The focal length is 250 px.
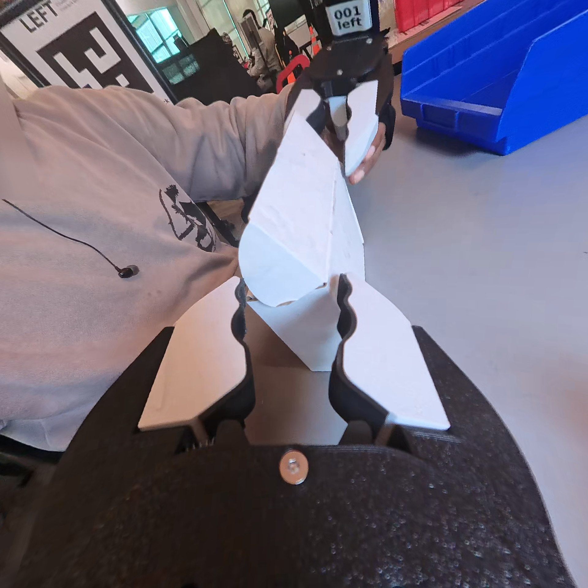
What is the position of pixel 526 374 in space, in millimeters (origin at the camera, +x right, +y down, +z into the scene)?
(146, 50, 154)

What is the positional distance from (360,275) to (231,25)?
21.796ft

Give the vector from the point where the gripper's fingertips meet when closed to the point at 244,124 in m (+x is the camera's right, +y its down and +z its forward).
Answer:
(-0.082, -0.275, 0.268)

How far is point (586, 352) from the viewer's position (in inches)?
5.85

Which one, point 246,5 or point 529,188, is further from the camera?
point 246,5

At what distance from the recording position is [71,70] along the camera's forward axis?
1.765 ft

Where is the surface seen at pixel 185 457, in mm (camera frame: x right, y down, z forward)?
(-22, 34, 51)

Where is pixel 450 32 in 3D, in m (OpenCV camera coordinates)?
(0.221, -0.369, 0.348)

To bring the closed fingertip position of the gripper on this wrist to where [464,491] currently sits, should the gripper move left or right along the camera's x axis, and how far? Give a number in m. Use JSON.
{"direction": "right", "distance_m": 0.035}

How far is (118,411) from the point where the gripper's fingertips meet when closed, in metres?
0.100

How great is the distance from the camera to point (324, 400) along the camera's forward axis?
0.198 m

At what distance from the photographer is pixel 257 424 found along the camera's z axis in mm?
209

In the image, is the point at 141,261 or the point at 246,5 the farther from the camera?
the point at 246,5

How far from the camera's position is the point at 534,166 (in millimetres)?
254

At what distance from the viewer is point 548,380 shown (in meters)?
0.148

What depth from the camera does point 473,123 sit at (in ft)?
0.925

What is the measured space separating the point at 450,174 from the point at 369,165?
12.7 centimetres

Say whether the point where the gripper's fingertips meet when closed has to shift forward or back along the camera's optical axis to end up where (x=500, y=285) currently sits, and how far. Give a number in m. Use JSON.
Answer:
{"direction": "forward", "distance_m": 0.051}

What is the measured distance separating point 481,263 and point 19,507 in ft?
7.435

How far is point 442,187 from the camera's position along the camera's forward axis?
0.967ft

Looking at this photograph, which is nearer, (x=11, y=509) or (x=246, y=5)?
(x=11, y=509)

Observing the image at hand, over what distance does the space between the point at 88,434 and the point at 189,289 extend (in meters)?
0.301

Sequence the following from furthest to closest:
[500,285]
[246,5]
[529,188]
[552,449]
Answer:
[246,5]
[529,188]
[500,285]
[552,449]

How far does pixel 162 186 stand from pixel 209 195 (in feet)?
0.382

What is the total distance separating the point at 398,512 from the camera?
0.143 ft

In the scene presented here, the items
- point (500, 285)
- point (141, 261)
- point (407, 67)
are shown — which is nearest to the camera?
point (500, 285)
